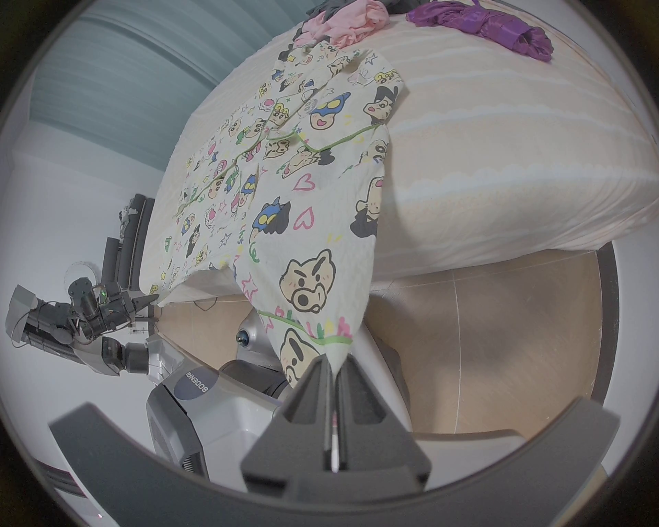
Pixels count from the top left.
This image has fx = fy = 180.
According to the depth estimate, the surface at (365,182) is 4.8 inches from the camera.
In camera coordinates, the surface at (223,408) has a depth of 6.3 inches.
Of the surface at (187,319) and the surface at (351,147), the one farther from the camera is the surface at (187,319).
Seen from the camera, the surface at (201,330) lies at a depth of 40.0 inches.
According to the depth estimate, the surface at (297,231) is 5.3 inches from the camera.
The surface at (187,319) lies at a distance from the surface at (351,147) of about 63.3 inches.
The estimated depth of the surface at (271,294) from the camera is 5.1 inches.
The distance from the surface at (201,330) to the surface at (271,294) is 50.9 inches.
